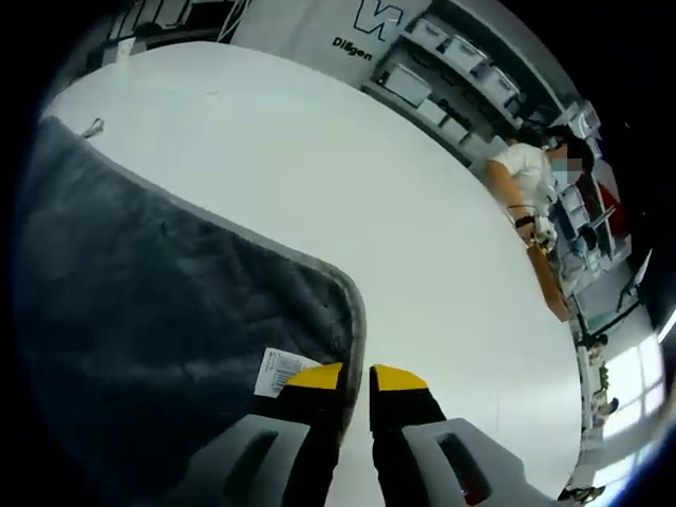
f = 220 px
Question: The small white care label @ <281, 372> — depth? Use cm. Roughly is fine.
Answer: Somewhere near 10 centimetres.

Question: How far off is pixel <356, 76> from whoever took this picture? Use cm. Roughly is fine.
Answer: 169 centimetres or so.

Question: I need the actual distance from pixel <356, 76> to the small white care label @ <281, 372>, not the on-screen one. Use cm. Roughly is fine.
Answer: 254 centimetres

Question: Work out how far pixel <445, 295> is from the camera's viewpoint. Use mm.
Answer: Roughly 203 millimetres from the viewpoint.

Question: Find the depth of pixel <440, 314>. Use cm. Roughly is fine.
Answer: Pixel <440, 314> sits about 19 centimetres away.

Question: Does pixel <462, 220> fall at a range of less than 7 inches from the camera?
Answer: no

